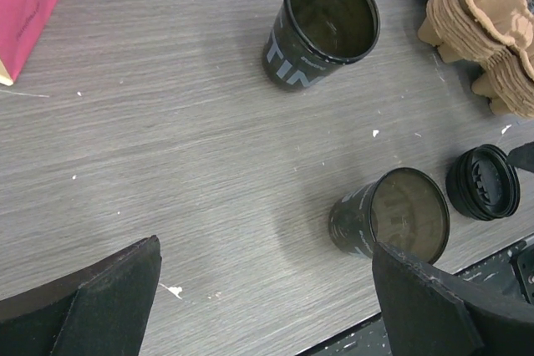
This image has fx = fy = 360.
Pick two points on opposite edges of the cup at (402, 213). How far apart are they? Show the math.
True size ~ 10.6 cm
Endpoints: (332, 207), (448, 218)
Size in the image = sqrt((448 - 332)**2 + (218 - 207)**2) = 117 px
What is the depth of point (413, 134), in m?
0.444
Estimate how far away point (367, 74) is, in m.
0.428
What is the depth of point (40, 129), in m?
0.293
